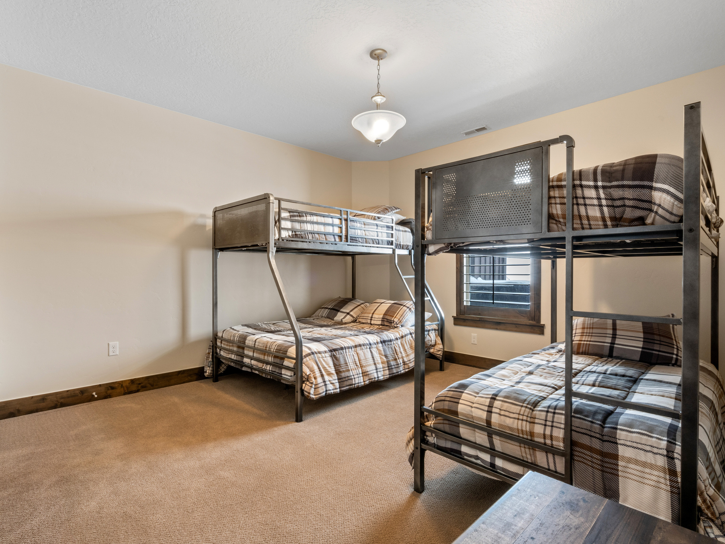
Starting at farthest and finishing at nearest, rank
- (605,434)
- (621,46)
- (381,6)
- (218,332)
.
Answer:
(218,332)
(621,46)
(381,6)
(605,434)

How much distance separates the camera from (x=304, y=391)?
104 inches

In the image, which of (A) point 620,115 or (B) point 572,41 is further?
(A) point 620,115

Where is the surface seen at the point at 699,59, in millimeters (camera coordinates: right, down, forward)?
(2316, -1461, 2607)

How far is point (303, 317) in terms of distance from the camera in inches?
176

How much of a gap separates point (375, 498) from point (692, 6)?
3.06 meters

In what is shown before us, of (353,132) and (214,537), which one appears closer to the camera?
(214,537)

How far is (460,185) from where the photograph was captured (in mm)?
1596

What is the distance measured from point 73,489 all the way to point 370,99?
3170mm

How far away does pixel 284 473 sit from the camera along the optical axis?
191cm

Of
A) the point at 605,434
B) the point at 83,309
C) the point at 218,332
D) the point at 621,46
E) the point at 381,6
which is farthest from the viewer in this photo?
the point at 218,332

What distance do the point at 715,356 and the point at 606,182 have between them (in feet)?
7.13

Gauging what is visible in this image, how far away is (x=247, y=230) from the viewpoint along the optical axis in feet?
10.1

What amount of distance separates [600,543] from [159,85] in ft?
11.8

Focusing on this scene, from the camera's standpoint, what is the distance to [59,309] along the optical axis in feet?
9.23

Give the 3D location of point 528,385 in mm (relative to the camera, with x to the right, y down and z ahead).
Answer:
(763, 518, 1734)

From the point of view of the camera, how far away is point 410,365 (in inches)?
136

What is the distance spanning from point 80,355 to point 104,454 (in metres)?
1.16

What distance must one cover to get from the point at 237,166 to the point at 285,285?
1377 mm

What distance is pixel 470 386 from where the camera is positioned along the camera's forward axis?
168cm

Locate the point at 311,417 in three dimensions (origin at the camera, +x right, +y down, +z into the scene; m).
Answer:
(-0.36, 1.03, 2.68)

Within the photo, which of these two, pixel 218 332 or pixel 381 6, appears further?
pixel 218 332

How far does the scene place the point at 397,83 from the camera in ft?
9.52
